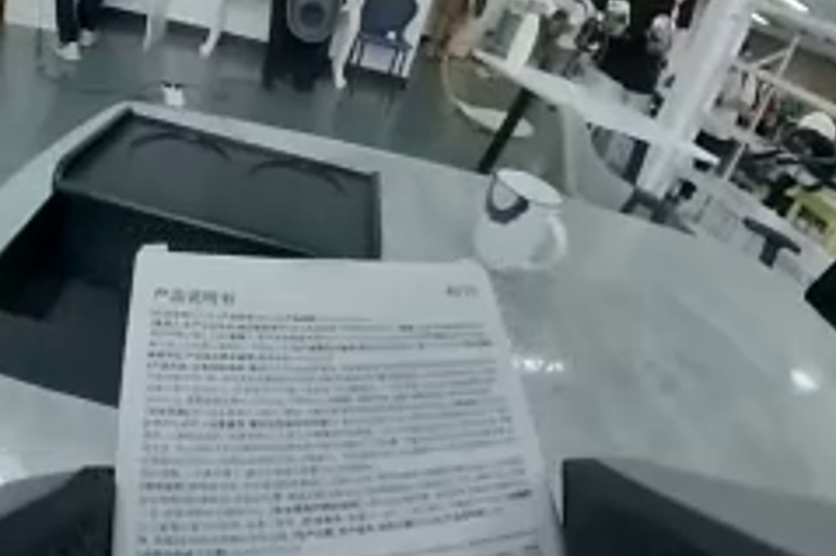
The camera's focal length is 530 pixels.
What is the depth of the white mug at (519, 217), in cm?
57.3
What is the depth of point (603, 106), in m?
1.71
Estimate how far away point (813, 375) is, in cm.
55.1
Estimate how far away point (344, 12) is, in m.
3.55
